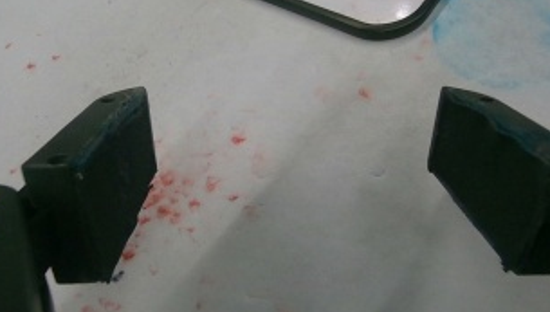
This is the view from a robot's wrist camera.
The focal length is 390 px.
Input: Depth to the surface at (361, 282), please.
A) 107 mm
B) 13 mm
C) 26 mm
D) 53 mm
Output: A
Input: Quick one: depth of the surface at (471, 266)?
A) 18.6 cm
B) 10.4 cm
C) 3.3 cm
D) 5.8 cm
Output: B
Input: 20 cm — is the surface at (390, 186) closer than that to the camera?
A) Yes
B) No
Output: A
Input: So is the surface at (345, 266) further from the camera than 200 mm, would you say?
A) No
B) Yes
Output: A
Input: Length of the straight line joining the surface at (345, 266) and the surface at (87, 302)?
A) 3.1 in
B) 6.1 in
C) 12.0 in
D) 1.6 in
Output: A
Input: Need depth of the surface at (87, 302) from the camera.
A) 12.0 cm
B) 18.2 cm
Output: A
